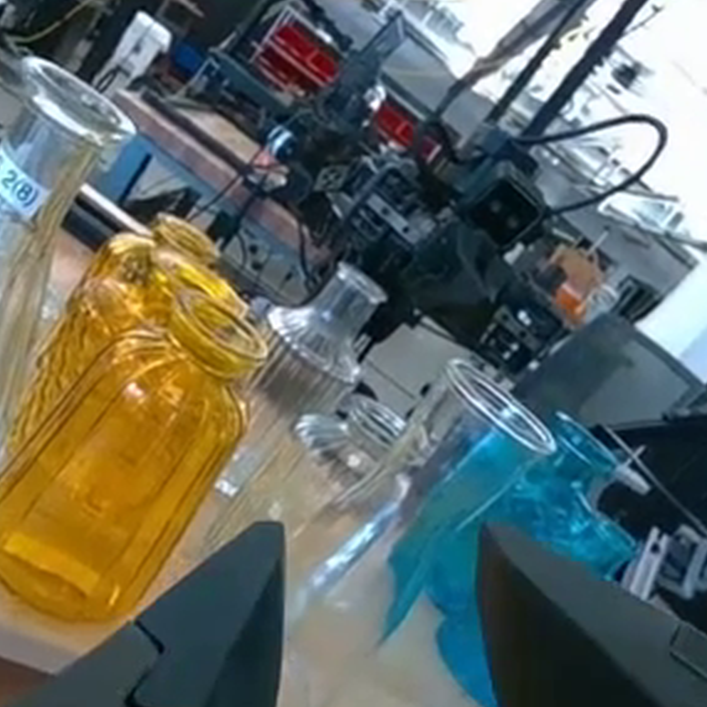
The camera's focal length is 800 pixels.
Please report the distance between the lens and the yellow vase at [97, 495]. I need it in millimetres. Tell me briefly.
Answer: The range from the camera to the yellow vase at [97, 495] is 260 millimetres.
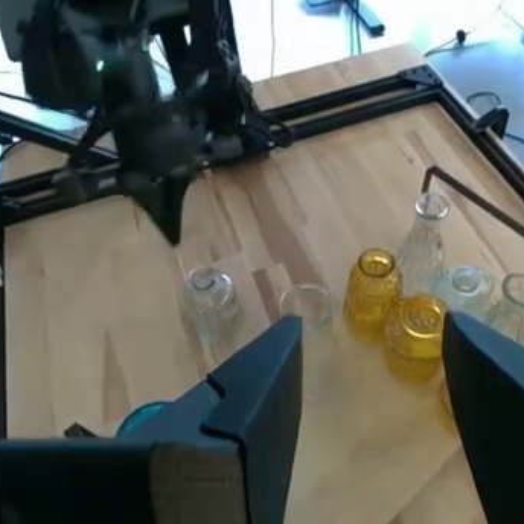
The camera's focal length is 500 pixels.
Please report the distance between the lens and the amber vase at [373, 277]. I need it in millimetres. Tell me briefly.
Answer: The range from the camera to the amber vase at [373, 277] is 482 millimetres.
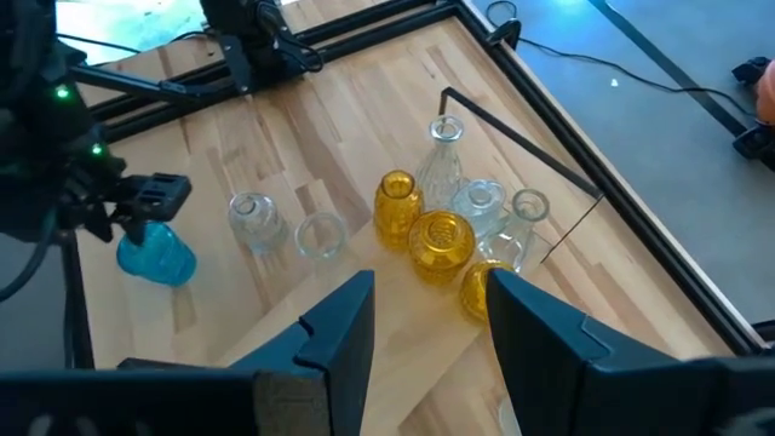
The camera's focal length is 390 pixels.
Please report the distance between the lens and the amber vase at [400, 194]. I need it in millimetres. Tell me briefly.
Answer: The range from the camera to the amber vase at [400, 194] is 422 millimetres.
